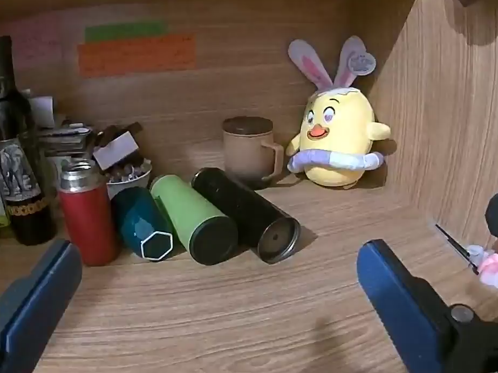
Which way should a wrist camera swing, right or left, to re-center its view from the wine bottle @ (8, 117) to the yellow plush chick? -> right
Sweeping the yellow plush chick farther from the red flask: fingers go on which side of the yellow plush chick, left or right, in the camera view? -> left
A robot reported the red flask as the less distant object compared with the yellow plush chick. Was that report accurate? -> yes
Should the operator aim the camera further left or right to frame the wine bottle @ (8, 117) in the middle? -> left
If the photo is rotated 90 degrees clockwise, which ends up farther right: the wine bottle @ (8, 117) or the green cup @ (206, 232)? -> the wine bottle
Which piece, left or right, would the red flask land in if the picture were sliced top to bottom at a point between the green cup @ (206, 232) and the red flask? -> left
